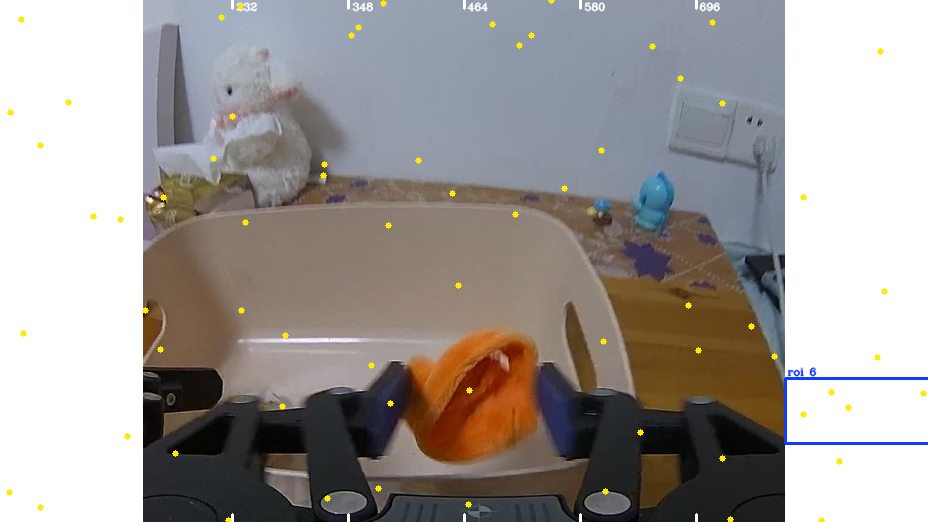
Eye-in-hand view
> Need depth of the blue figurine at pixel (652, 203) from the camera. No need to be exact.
51 centimetres.
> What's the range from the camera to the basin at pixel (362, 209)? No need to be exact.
30 centimetres.
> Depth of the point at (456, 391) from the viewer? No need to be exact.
13 centimetres.
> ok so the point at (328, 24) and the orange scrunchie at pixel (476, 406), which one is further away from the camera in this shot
The point at (328, 24).
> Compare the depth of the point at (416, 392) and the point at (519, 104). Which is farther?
The point at (519, 104).
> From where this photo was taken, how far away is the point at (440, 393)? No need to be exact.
13 centimetres.
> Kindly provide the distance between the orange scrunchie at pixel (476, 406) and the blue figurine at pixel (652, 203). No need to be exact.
46 centimetres.
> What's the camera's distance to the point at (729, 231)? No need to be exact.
59 centimetres.
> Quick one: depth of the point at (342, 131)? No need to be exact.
64 centimetres.
